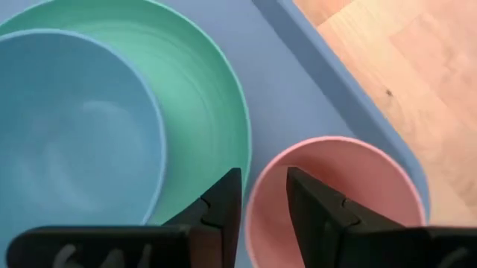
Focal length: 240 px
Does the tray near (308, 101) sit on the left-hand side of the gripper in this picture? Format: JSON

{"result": false}

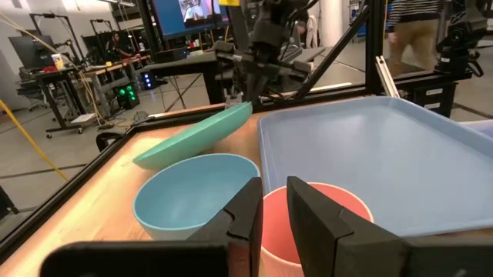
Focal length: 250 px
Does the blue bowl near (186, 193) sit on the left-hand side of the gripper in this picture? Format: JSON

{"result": true}

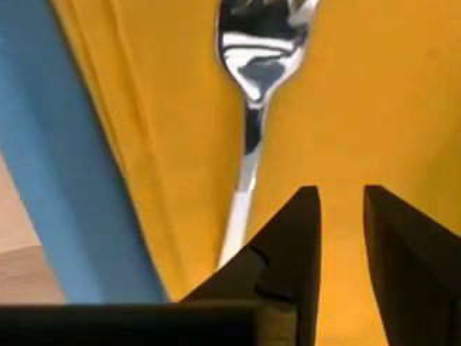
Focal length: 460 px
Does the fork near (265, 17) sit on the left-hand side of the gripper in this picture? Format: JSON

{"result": true}

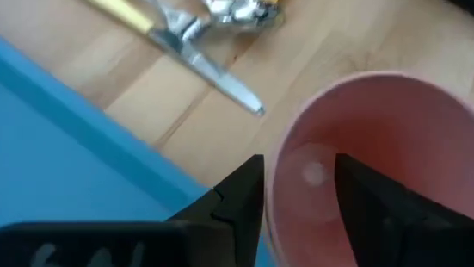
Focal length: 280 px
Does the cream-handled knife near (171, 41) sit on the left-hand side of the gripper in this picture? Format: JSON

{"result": true}

